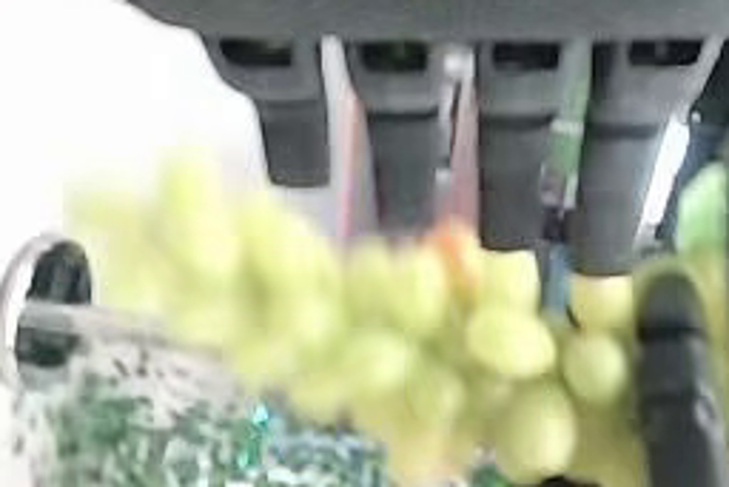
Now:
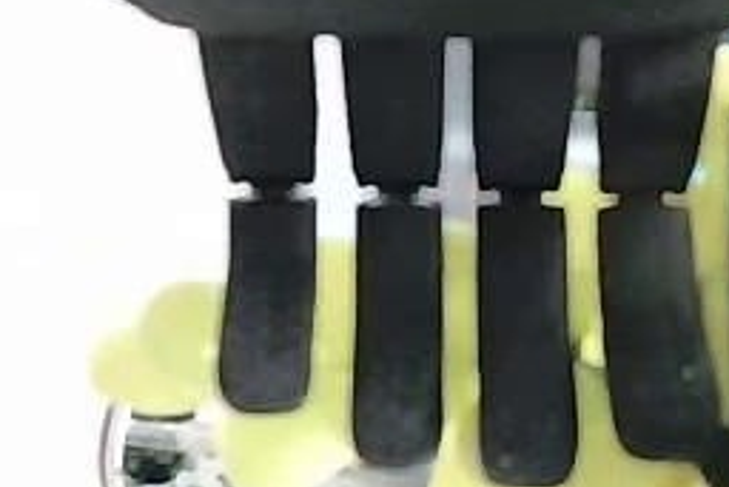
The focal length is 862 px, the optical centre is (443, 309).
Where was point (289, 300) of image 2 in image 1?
moved
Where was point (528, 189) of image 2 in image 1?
moved
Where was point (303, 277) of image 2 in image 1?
moved
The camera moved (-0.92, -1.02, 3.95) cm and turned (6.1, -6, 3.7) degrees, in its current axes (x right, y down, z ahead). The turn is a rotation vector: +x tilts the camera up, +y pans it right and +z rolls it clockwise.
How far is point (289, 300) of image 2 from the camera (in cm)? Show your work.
Match in image 1: it moved, so can't triangulate
Depth ~ 13.2 cm
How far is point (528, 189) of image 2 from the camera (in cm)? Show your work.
Match in image 1: it moved, so can't triangulate
Depth ~ 13.2 cm
